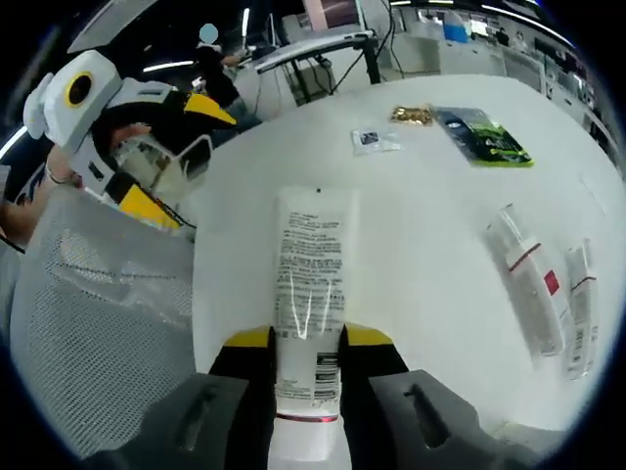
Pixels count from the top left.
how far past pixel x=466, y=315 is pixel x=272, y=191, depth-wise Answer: 13.0 centimeters.
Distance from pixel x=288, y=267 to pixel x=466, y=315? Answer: About 12.3 centimeters.
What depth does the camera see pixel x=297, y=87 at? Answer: Pixel x=297, y=87 sits about 134.8 centimeters away.
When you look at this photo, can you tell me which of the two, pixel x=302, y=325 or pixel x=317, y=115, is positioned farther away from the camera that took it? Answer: Pixel x=317, y=115 lies farther out.
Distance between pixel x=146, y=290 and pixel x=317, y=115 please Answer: It comes to 36.7 centimeters.
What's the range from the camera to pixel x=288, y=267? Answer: It's about 12.0 centimeters away.
